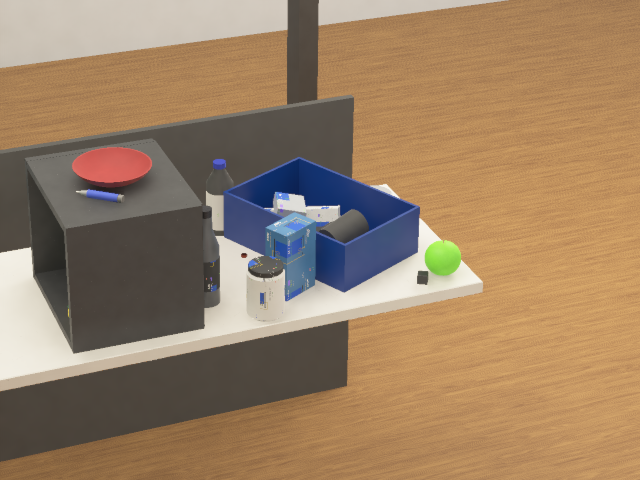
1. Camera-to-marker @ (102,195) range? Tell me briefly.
3.76 m, roughly.
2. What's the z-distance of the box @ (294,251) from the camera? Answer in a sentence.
Its depth is about 3.97 m.
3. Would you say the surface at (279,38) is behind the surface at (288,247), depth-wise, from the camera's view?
yes
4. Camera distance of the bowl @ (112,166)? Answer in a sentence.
The depth is 3.90 m.
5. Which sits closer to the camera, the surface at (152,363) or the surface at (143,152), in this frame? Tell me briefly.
The surface at (143,152), by the look of it.
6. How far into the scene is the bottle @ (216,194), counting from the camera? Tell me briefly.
Approximately 4.22 m.
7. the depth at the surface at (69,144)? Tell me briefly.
Looks like 4.39 m.
